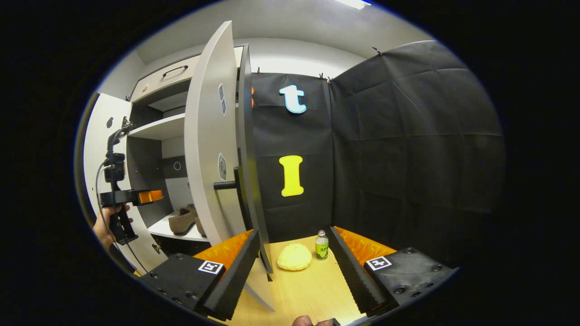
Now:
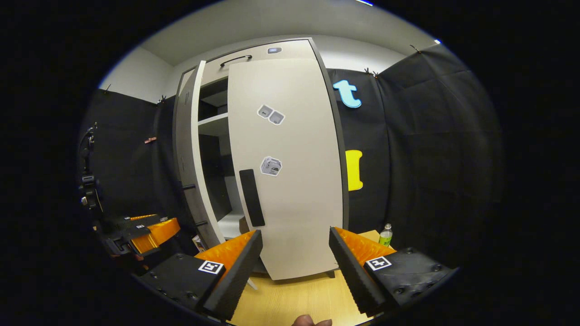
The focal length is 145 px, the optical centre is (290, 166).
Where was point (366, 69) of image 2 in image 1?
[320, 75]
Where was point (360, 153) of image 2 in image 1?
[300, 158]
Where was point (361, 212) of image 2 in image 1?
[301, 218]
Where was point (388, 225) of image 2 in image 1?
[321, 232]
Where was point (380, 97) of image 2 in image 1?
[329, 102]
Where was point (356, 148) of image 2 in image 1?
[296, 154]
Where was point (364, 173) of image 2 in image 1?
[305, 178]
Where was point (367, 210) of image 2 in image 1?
[308, 215]
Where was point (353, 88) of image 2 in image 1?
[301, 94]
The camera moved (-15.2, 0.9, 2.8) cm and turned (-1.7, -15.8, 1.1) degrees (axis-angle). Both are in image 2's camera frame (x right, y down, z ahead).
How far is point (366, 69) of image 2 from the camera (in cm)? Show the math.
Same point in image 1: (320, 75)
Lens distortion: too large to triangulate
Estimated depth: about 91.8 cm
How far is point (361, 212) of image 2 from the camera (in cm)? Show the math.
Same point in image 1: (301, 218)
Lens distortion: too large to triangulate
Estimated depth: about 99.8 cm
